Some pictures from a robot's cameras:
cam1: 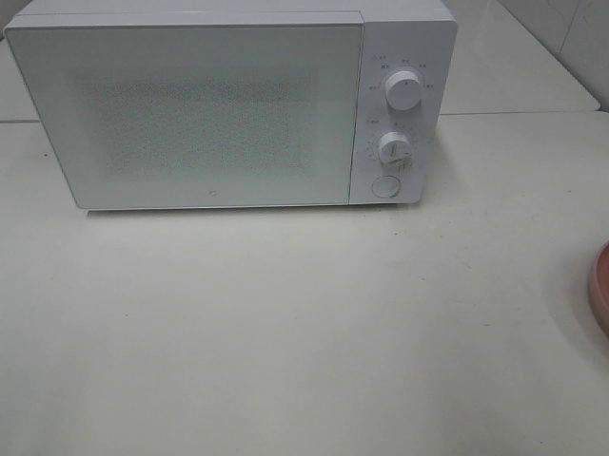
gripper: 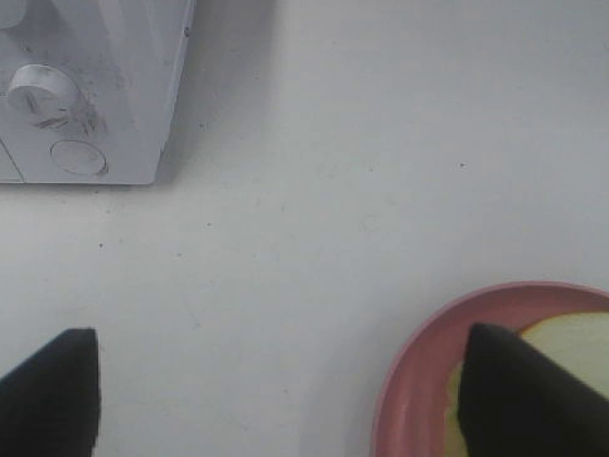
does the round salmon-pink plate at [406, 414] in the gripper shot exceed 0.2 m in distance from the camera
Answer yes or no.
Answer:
Yes
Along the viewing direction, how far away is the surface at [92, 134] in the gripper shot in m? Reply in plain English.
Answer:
I'd say 0.395 m.
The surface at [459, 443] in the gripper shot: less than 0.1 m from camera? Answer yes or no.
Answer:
No
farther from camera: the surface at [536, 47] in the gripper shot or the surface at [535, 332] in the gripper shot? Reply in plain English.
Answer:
The surface at [536, 47] in the gripper shot is the farther one.
